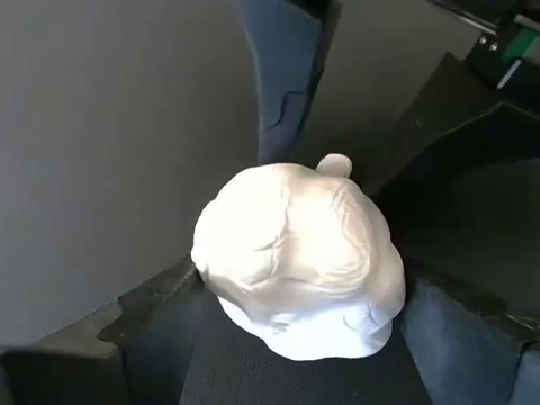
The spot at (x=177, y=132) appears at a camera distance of 148 millimetres.
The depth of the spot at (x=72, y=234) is 140 millimetres.
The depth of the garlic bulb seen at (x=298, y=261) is 78 millimetres.
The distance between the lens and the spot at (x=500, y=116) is 73 millimetres.
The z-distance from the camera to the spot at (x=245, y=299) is 79 millimetres.
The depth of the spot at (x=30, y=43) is 166 millimetres.
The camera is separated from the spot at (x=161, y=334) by 69 millimetres.
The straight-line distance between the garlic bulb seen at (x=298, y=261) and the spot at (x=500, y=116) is 50 millimetres.
